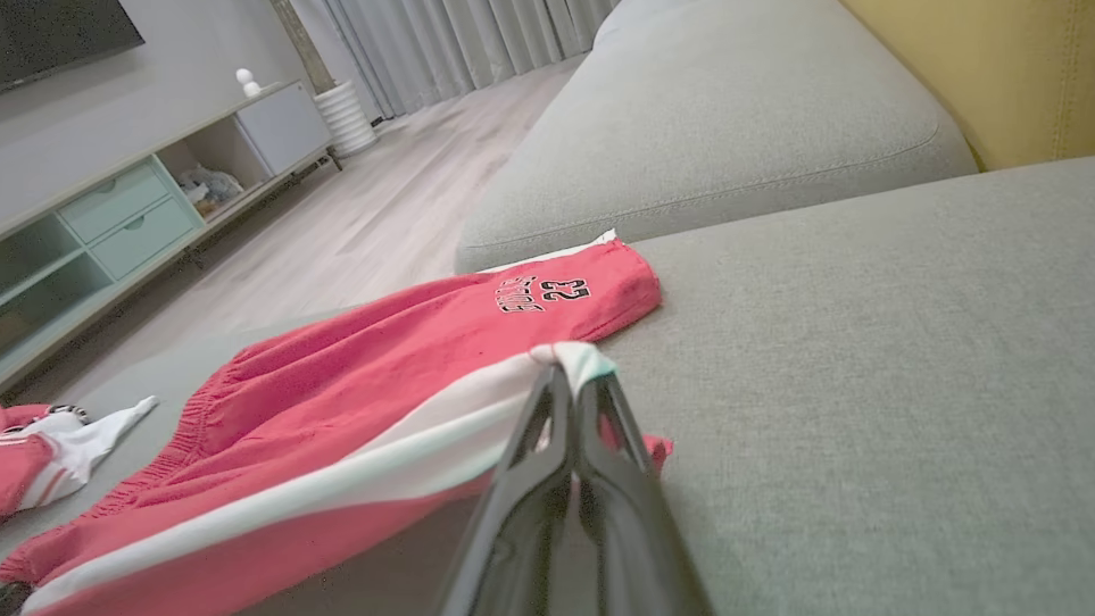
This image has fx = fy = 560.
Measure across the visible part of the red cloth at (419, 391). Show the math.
Physical size: about 33.5 cm
Edge pixels: (34, 584), (654, 275)
Size in pixels = sqrt((654 - 34)^2 + (584 - 275)^2) = 693 px
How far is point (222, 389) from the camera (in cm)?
34.0
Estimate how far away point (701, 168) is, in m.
0.570
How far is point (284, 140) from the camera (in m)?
2.676
